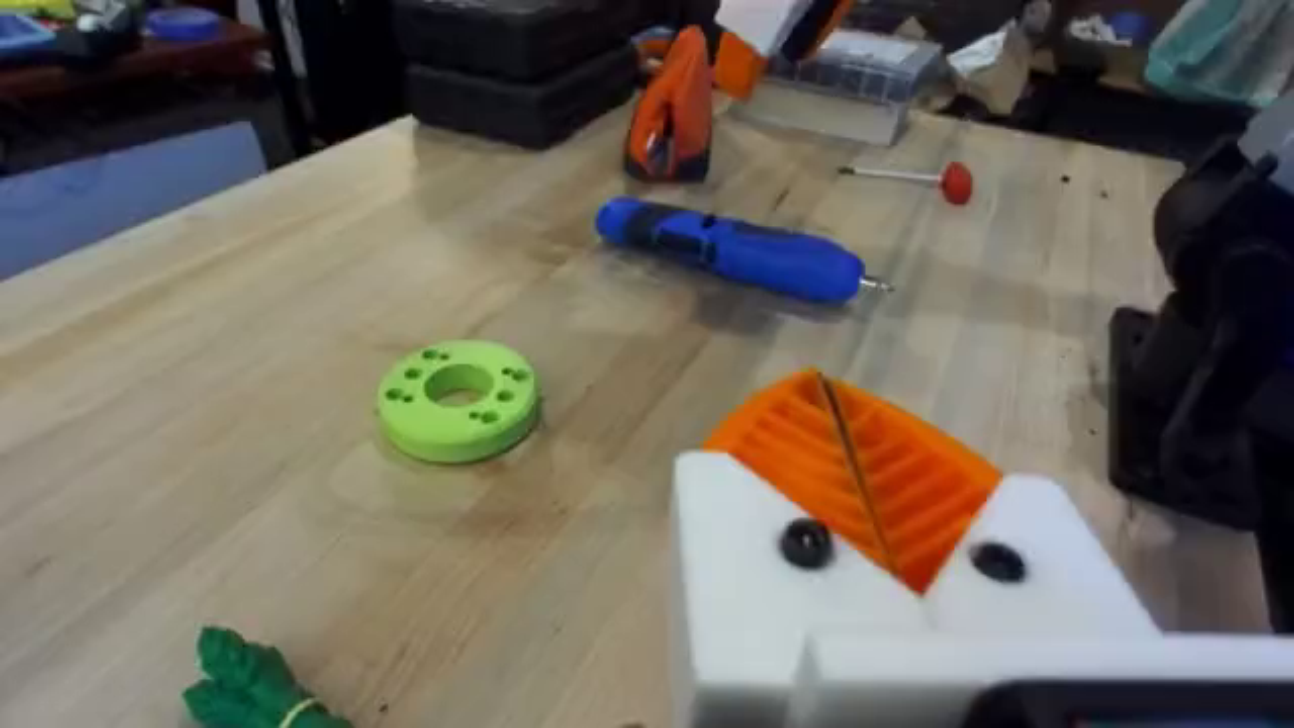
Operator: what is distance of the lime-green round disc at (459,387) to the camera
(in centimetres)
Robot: The lime-green round disc at (459,387) sits about 43.3 centimetres away.
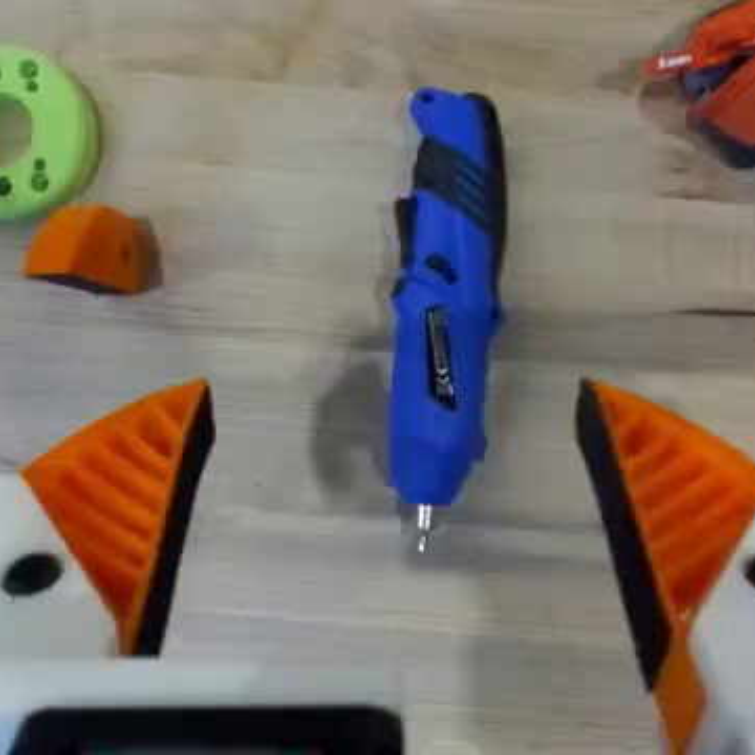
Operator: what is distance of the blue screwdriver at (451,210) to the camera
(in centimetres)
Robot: The blue screwdriver at (451,210) sits about 36.5 centimetres away.
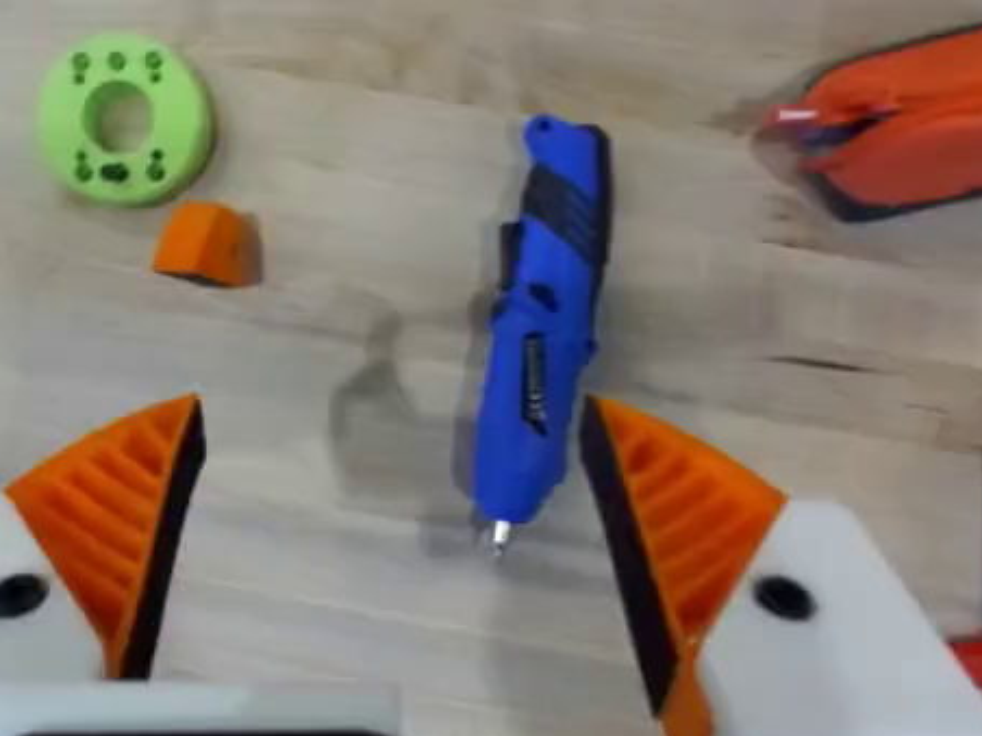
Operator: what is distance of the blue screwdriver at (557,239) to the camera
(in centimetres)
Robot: The blue screwdriver at (557,239) sits about 38.5 centimetres away.
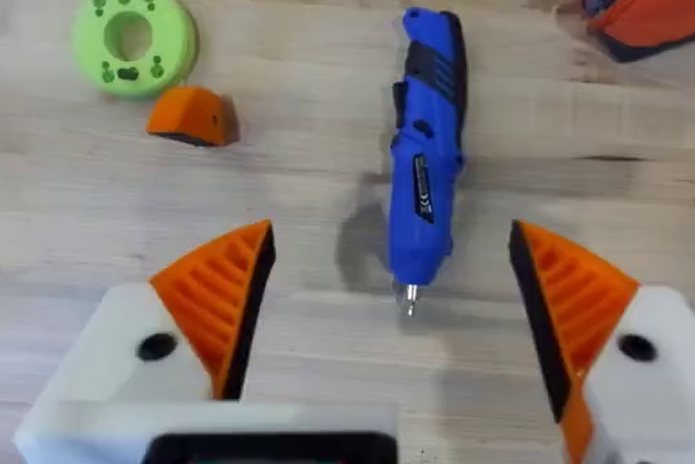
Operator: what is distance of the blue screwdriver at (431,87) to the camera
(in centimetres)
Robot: The blue screwdriver at (431,87) sits about 35.7 centimetres away.
